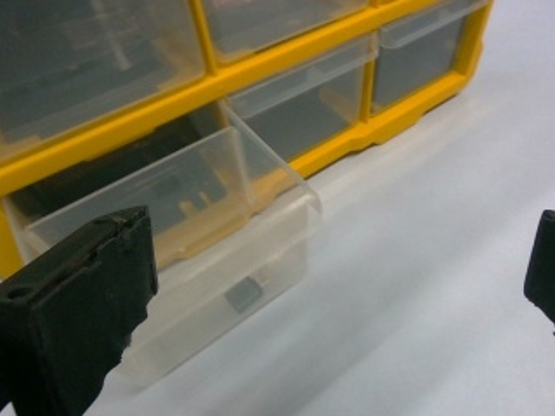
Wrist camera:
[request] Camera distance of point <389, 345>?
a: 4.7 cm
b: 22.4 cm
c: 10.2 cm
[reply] b
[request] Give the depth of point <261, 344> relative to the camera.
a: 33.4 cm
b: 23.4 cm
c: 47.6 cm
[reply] b
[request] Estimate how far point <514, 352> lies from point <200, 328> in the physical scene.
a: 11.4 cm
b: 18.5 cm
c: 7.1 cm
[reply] b
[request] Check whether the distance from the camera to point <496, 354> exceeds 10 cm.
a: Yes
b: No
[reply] a
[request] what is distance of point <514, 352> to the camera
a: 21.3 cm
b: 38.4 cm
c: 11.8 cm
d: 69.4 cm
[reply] a
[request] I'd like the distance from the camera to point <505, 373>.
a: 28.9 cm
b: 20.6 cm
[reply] b
